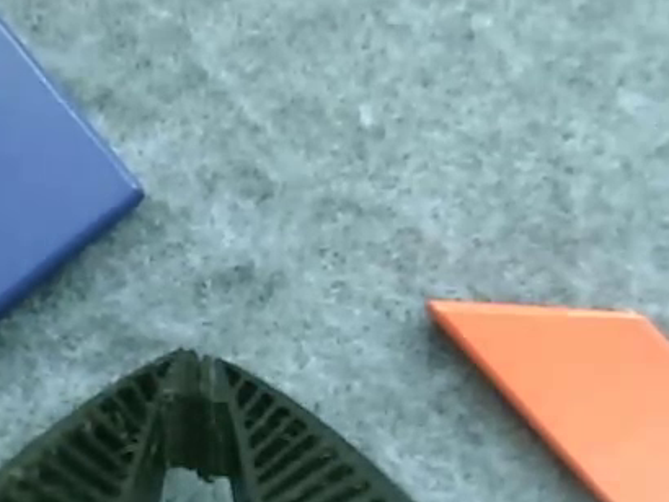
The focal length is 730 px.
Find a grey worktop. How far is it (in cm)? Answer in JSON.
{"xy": [392, 38], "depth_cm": 14.1}
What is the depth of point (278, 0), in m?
0.141
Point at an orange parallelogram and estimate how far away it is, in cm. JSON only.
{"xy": [612, 405], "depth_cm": 12.4}
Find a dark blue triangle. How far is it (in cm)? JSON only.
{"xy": [8, 184], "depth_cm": 12.6}
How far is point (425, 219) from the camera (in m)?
0.136
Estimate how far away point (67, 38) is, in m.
0.139
